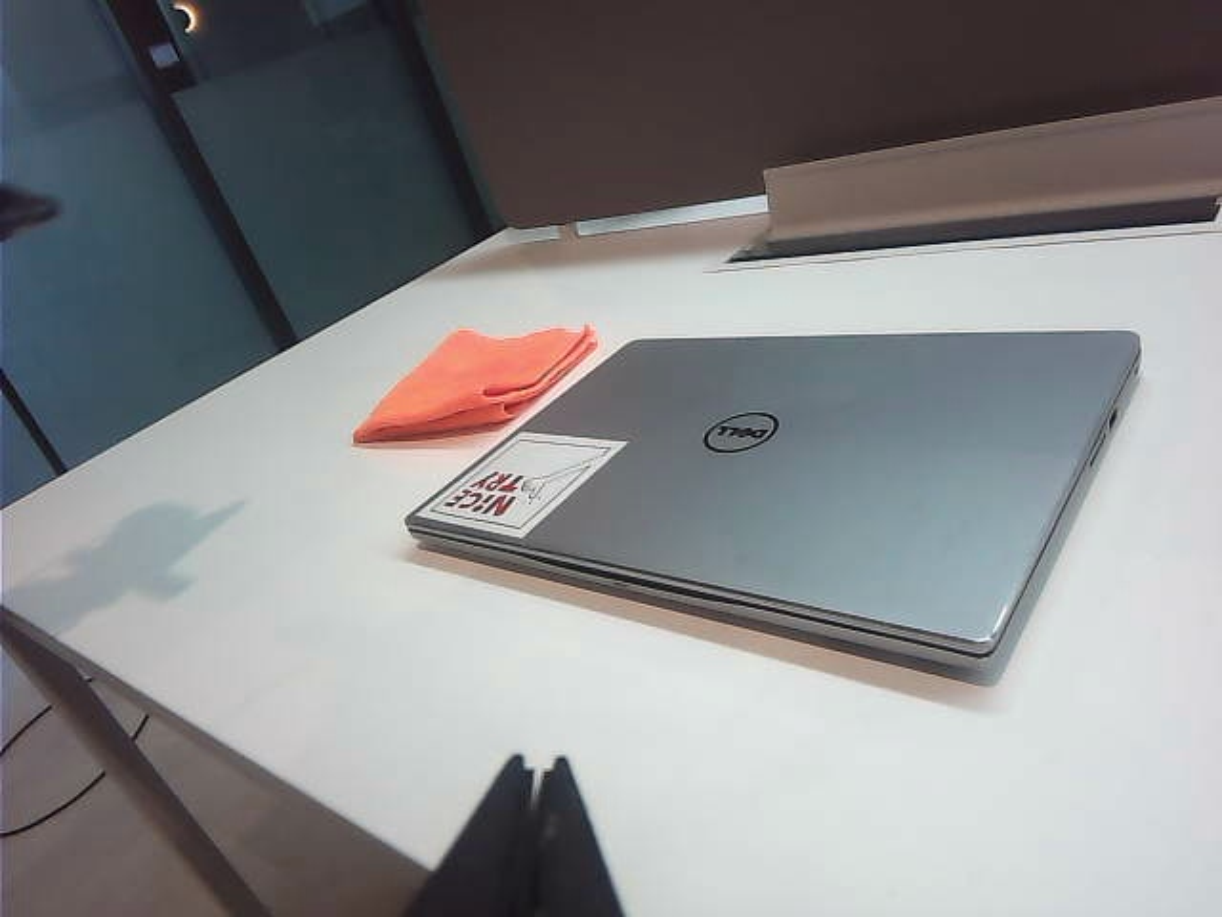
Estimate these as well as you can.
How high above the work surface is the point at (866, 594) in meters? 0.017 metres
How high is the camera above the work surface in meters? 0.231 metres
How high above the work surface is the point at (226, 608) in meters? 0.000 metres
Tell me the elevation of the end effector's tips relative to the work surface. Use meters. 0.160 metres
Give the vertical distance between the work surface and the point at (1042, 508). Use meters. 0.017 metres
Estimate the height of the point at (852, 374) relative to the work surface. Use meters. 0.019 metres
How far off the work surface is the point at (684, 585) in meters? 0.015 metres
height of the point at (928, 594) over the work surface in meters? 0.017 metres
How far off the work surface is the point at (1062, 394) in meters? 0.019 metres
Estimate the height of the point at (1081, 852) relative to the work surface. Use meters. 0.000 metres
